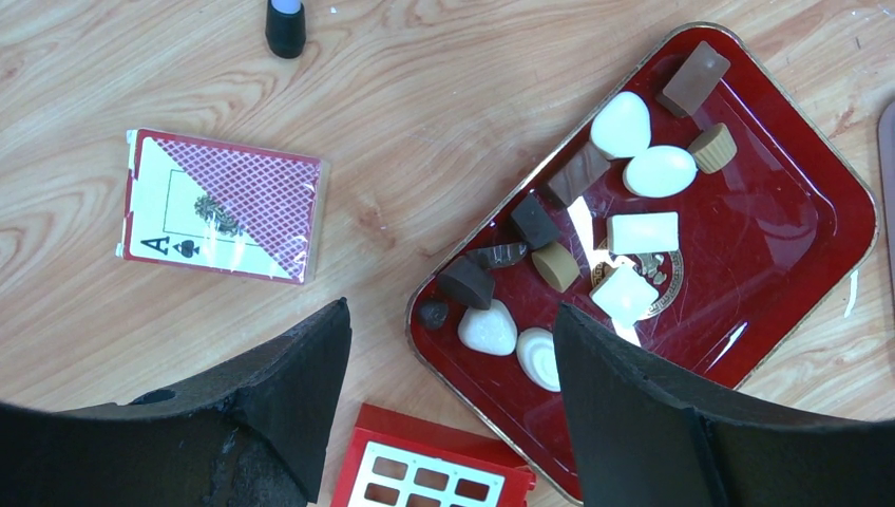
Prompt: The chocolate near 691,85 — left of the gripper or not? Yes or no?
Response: no

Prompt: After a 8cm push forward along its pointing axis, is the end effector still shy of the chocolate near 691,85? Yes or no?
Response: yes

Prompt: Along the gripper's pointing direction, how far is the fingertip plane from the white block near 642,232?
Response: approx. 8cm

